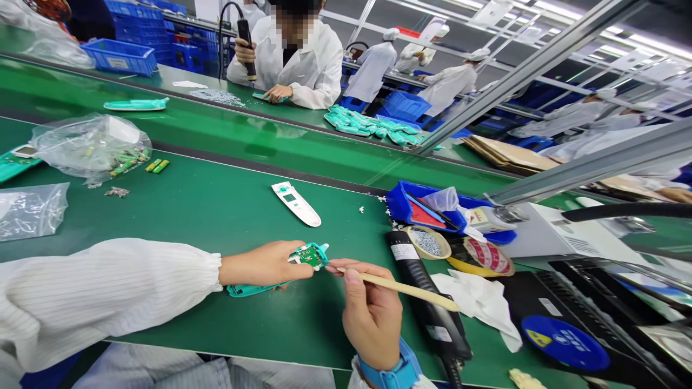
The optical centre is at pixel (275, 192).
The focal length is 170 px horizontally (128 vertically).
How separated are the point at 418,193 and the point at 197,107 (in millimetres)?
769

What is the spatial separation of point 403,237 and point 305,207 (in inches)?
7.00

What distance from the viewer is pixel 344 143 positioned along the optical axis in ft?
2.265

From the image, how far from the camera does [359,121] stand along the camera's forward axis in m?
0.690

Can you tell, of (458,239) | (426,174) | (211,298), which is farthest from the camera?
(426,174)

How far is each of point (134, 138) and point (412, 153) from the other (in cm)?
84.3

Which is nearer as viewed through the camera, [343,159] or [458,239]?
[458,239]

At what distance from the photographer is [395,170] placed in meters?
0.679

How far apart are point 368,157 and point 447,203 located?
42.0cm

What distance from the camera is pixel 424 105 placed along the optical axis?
7.626 feet

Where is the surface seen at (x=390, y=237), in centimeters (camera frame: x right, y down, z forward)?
(20.7, 10.8, 30.8)

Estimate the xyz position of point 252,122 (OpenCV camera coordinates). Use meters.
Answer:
(-0.138, -0.546, 1.003)

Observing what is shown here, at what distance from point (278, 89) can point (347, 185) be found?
1.949ft

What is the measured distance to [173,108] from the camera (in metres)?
0.517

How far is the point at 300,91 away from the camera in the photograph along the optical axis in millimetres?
661

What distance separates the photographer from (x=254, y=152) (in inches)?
38.51

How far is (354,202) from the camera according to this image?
378mm

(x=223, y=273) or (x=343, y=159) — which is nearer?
(x=223, y=273)

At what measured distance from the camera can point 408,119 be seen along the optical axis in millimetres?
2418

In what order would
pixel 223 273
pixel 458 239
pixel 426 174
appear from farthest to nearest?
pixel 426 174 → pixel 458 239 → pixel 223 273

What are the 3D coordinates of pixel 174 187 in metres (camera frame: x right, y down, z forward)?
(-0.185, -0.012, 0.311)

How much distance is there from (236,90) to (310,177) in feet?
2.357
